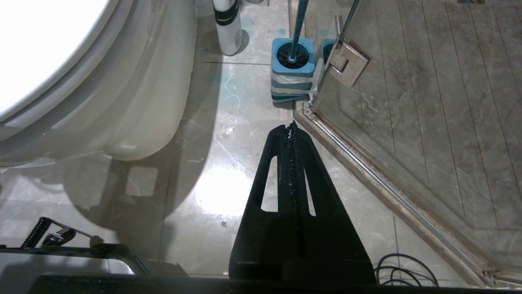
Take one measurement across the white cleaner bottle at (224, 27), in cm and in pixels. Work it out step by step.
Actual size ~ 7.1 cm
Edge pixels: (216, 28), (241, 26)
Apparent size = sqrt((241 - 216)**2 + (28 - 26)**2) = 25 px
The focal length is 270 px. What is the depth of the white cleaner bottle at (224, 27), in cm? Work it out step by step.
Distance = focal length * actual size / apparent size = 270 * 7.1 / 25 = 76.7 cm
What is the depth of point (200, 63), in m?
0.798
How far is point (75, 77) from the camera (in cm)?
28.5
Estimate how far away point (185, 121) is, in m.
0.735
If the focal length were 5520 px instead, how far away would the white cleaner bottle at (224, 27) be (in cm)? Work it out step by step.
Distance = focal length * actual size / apparent size = 5520 * 7.1 / 25 = 1567.7 cm
